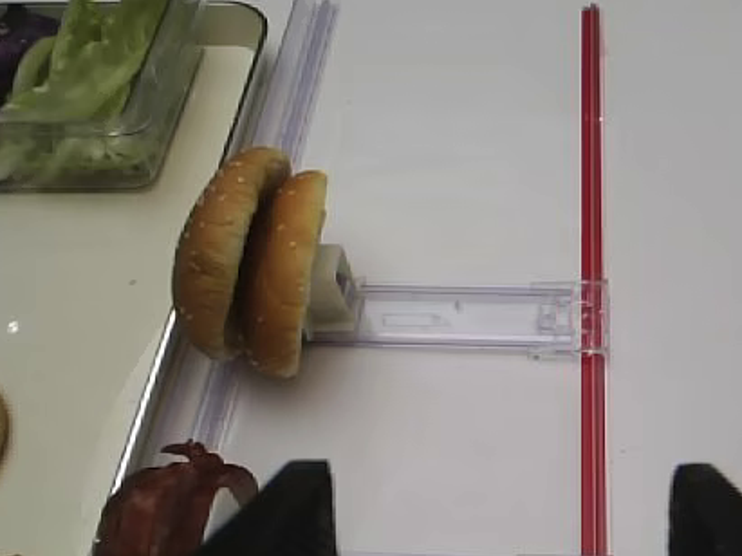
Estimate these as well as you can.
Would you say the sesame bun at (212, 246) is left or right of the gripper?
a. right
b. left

b

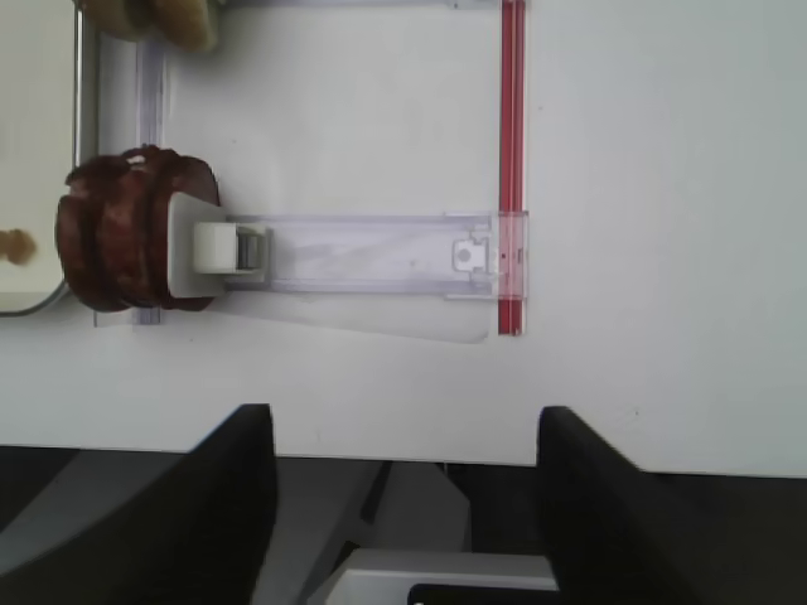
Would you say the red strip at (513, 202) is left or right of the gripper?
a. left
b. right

b

